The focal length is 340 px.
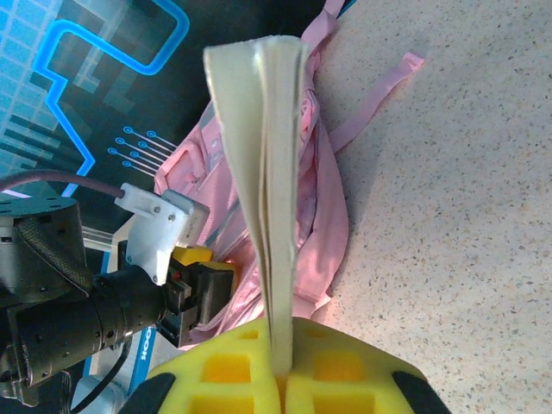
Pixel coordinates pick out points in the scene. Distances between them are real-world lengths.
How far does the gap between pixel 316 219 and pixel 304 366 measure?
246mm

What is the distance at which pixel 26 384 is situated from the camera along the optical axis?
0.219 meters

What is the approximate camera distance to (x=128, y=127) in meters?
0.647

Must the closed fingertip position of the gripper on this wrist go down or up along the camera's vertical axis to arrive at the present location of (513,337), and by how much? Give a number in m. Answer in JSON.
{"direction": "down", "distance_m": 0.050}

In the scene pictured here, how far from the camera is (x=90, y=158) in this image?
702 millimetres

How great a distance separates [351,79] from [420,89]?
0.337 feet

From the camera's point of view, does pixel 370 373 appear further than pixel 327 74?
No

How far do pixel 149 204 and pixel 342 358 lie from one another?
0.817 ft

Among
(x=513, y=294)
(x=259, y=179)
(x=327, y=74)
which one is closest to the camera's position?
(x=259, y=179)

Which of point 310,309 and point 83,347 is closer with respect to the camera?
point 83,347

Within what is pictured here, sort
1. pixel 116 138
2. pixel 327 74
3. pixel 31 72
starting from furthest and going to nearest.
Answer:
pixel 116 138
pixel 31 72
pixel 327 74

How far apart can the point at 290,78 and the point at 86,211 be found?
36.75 inches

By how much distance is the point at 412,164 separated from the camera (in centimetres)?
31.9

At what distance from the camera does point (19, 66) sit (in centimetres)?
52.6

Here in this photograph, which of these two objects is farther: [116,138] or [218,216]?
[116,138]

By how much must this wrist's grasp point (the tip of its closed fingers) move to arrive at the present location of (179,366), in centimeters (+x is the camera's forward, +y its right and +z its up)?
(-2.8, -2.0, 0.4)

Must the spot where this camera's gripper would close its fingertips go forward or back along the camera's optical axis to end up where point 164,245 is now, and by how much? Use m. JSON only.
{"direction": "forward", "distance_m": 0.187}

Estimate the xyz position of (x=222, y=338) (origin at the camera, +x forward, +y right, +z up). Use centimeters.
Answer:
(7.8, -1.3, -3.0)

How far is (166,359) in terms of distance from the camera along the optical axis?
522mm

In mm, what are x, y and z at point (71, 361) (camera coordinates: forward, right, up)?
(237, -146, -107)

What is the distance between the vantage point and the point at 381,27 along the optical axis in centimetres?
40.9

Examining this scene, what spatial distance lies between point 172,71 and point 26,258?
1.445 ft

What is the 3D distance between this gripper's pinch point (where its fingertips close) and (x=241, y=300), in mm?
239

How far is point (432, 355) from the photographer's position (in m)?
0.254

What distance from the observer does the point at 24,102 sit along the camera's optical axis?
57.8cm

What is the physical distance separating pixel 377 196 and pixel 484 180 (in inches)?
3.76

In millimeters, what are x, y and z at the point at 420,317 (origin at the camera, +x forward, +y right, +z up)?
(269, 115, -86)
